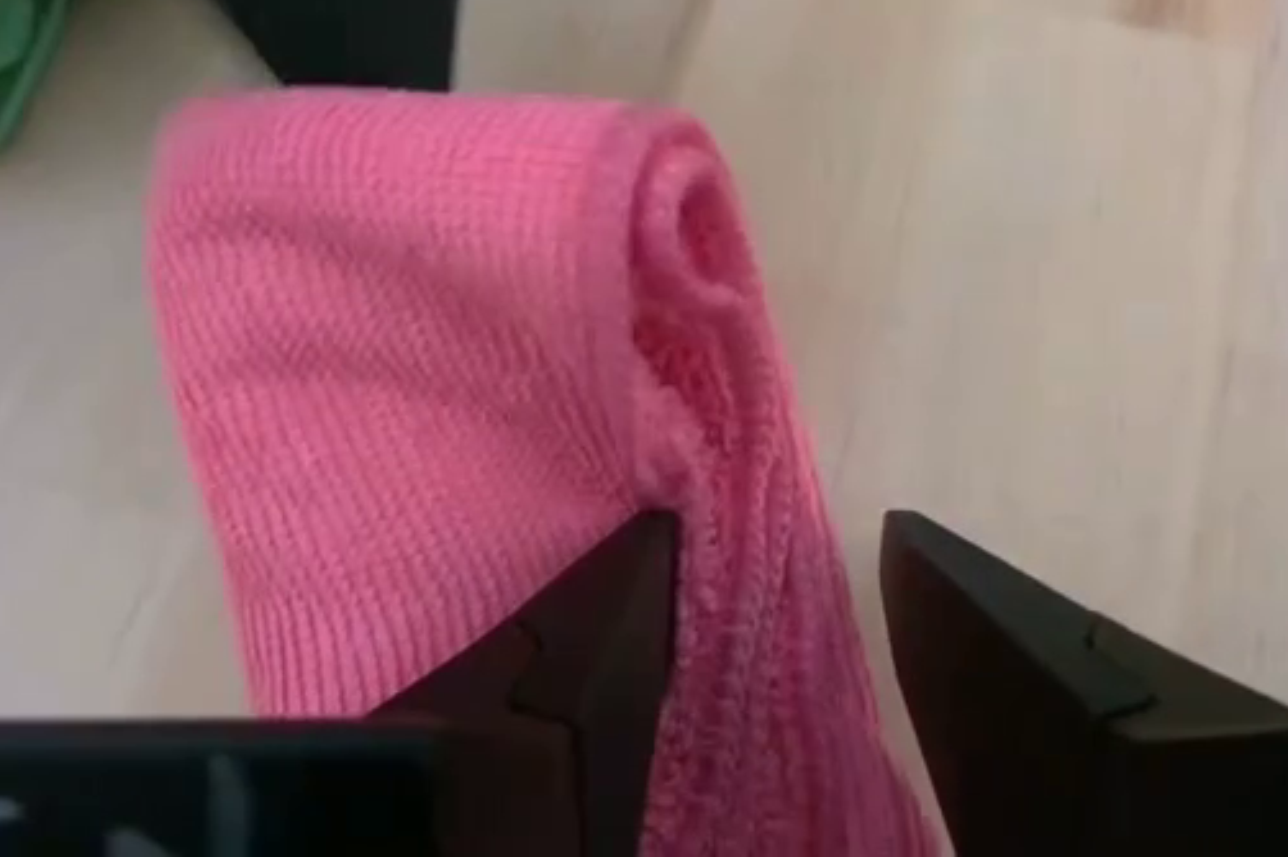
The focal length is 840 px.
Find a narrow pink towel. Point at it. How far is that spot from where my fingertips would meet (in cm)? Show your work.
Where the fingertips would meet: at (792, 543), depth ≈ 10.9 cm
Narrow pink towel: at (478, 370), depth ≈ 10.1 cm
Forward = object depth − fingertip depth = 10.1 − 10.9 = -0.8 cm
Right of the fingertips ≈ -3.9 cm
Down from the fingertips ≈ -2.2 cm
Total distance = √(forward² + right² + down²) = √((-0.8)² + (-3.9)² + (-2.2)²) = 4.5 cm
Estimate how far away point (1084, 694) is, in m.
0.062
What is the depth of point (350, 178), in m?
0.094
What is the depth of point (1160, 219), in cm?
13.4
